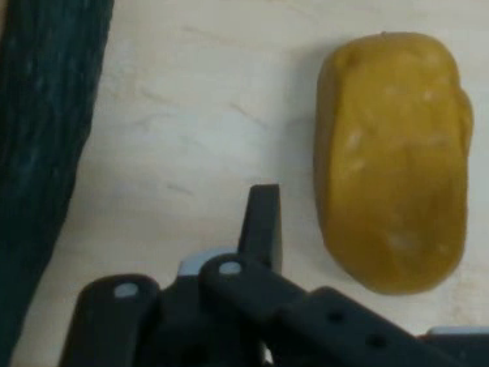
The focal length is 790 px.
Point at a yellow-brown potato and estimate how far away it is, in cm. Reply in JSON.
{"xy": [394, 124], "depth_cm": 26.4}
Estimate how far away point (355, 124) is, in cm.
26.5
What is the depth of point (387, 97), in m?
0.266
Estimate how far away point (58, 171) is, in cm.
26.2
